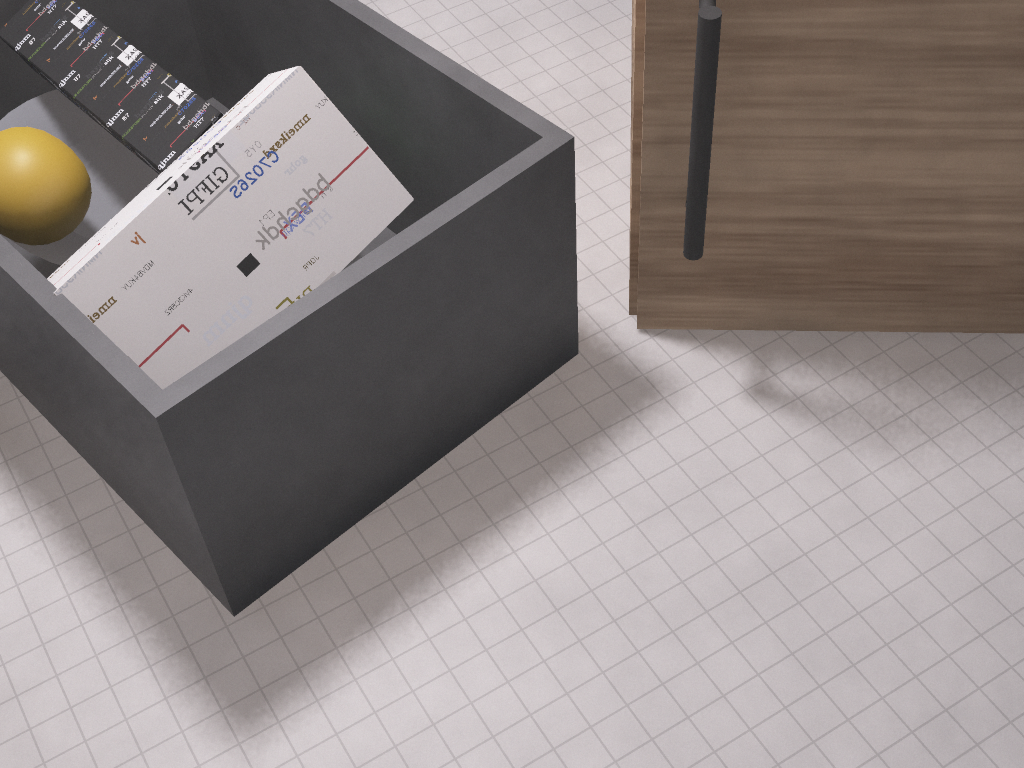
- sensor-to-spot at pixel <130, 192> distance: 83.6cm
- measured depth of the spot at pixel <263, 269>: 70.0cm
- which nearer the spot at pixel <227, 300> or the spot at pixel <561, 325>: the spot at pixel <227, 300>
- the box at pixel <110, 80> → the spot at pixel <263, 269> length: 18.3cm
- farthest of the spot at pixel <971, 317> and the spot at pixel <340, 250>: the spot at pixel <971, 317>
- camera range to the box at pixel <110, 80>: 79.5cm
